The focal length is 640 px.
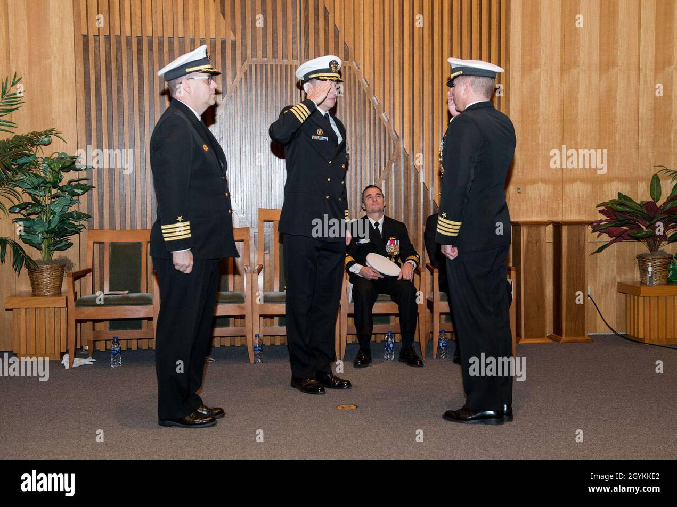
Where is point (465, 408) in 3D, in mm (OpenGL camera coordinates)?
(630, -772, -3162)

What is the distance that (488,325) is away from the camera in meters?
3.07

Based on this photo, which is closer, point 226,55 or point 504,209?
point 504,209

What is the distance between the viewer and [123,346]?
5.33 m

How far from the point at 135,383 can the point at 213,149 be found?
1.78 metres

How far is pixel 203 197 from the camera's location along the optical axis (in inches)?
117

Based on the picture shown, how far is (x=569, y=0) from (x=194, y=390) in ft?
15.9

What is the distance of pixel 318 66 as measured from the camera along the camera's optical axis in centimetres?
362

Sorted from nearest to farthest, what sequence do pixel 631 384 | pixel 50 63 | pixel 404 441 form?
pixel 404 441, pixel 631 384, pixel 50 63

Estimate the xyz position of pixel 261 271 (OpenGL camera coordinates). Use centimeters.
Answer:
(-63, -15, -523)

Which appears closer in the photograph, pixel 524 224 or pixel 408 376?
pixel 408 376

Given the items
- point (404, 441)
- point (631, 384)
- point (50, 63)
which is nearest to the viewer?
point (404, 441)

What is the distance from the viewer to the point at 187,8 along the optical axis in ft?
17.4

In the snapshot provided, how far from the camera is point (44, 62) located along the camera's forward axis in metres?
5.13

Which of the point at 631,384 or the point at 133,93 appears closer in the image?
the point at 631,384

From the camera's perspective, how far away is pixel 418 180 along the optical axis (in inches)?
222

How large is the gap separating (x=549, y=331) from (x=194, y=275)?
3.83m

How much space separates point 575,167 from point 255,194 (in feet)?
9.52

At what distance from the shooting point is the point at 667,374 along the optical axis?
13.8ft

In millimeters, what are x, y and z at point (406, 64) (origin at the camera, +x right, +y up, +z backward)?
(592, 1656, -5576)

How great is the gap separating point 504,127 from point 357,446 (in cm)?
164

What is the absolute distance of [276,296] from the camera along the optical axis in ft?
16.0

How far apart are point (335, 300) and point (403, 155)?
216 cm
